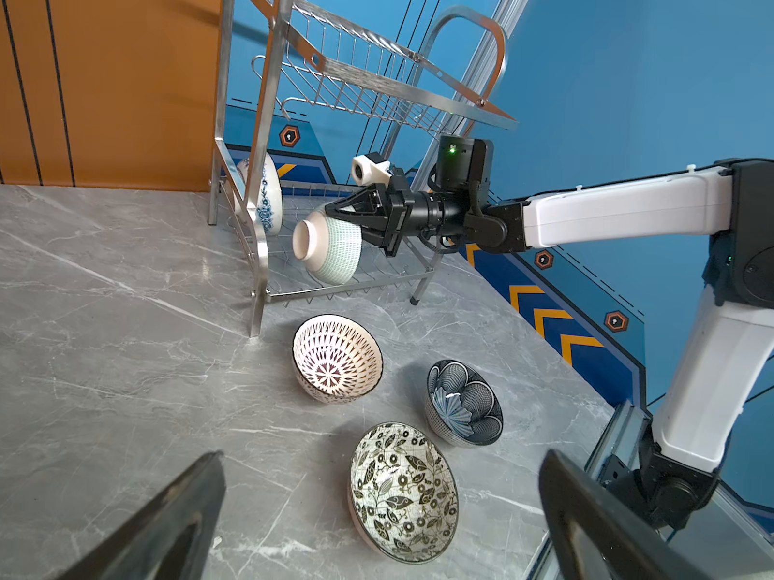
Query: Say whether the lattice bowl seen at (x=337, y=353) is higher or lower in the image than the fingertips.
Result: higher
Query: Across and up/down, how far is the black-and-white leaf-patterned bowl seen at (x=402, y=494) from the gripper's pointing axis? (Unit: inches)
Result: right by 0.8, down by 10.2
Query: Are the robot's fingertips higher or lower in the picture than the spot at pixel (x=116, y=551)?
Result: higher
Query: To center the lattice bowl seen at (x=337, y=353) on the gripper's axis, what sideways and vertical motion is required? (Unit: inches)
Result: left by 2.5, down by 7.3
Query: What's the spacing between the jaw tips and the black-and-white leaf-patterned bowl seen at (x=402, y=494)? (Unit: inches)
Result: 12.0
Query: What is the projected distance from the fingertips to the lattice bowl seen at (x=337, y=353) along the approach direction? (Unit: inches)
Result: 11.4
